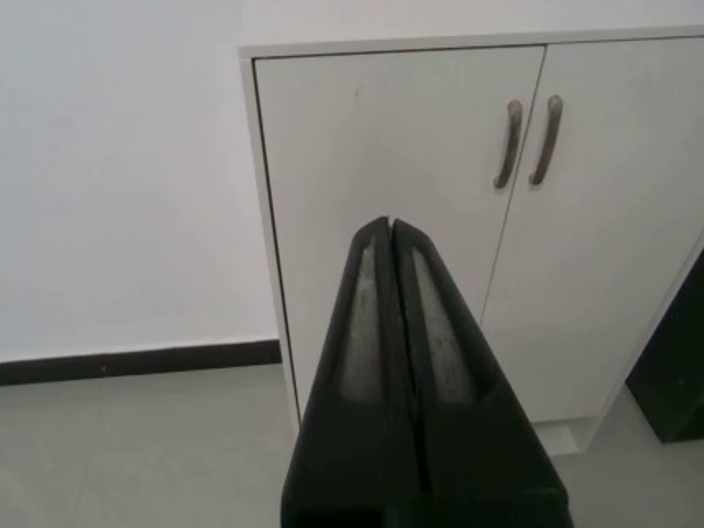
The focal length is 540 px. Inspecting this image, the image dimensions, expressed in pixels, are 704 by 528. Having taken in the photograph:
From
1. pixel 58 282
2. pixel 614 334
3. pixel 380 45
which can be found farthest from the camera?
pixel 58 282

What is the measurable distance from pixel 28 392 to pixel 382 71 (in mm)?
1001

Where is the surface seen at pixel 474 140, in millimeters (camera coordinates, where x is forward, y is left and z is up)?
(502, -113, 115)

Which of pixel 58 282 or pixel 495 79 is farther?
pixel 58 282

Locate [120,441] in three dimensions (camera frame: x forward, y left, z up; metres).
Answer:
(0.998, 0.428, -0.328)

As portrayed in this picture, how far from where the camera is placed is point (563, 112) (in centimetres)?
49.7

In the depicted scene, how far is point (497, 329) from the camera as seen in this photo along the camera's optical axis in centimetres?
70.4

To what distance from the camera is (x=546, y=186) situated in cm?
55.4

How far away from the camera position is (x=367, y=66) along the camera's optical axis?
438 millimetres

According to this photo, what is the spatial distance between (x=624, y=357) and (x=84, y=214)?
839 mm

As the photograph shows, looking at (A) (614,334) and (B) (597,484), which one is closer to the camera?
(A) (614,334)

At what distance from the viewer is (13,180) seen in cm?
78.4

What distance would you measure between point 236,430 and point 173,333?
0.719ft

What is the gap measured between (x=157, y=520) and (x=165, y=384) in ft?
0.864

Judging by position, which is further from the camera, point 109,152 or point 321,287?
point 109,152

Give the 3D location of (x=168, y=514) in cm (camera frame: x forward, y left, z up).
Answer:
(91.3, 31.1, -42.2)

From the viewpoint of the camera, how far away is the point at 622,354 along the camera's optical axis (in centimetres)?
78.4

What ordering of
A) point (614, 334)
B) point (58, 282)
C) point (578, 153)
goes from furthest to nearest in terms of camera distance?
point (58, 282)
point (614, 334)
point (578, 153)

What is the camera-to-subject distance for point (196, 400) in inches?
41.56

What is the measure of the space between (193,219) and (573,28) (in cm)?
61.6

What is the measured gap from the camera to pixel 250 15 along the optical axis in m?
0.467

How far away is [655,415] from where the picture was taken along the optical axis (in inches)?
39.50

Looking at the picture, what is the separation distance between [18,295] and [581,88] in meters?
0.926
